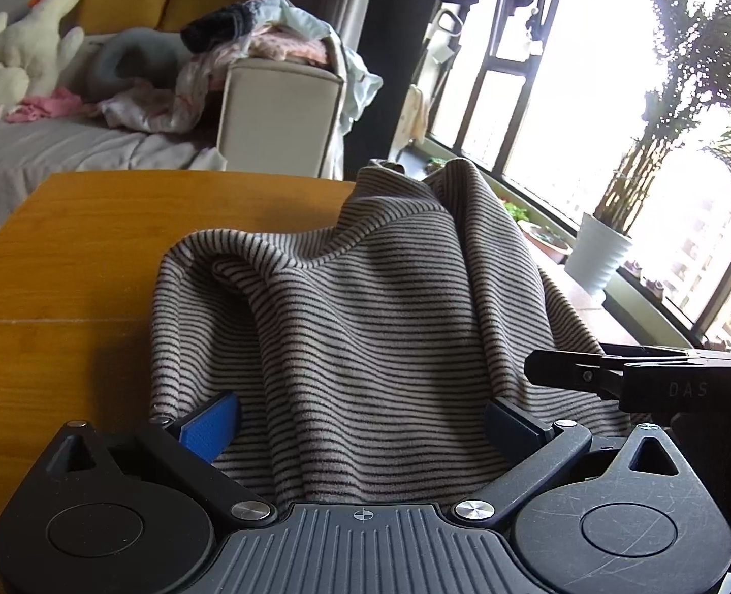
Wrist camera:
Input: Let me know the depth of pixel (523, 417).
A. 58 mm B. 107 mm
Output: B
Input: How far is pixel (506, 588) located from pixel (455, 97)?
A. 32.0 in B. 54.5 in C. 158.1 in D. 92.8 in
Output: C
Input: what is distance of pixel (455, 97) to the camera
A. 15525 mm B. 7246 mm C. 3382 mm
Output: C
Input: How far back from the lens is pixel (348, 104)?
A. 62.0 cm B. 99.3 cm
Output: B
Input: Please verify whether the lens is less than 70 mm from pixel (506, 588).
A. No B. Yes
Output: B
